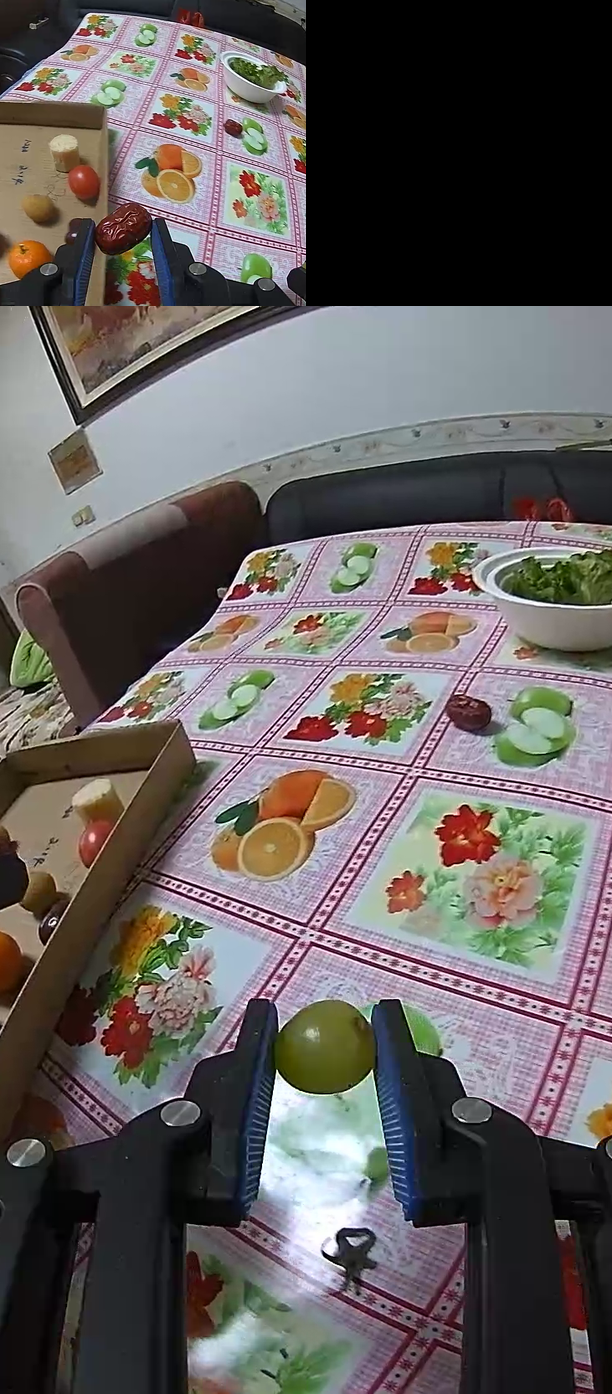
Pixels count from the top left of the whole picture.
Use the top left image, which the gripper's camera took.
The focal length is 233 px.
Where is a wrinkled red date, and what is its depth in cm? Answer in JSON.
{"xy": [123, 232], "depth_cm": 11.2}
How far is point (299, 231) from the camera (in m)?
0.223
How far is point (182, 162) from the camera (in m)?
0.288
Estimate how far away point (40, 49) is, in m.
1.177
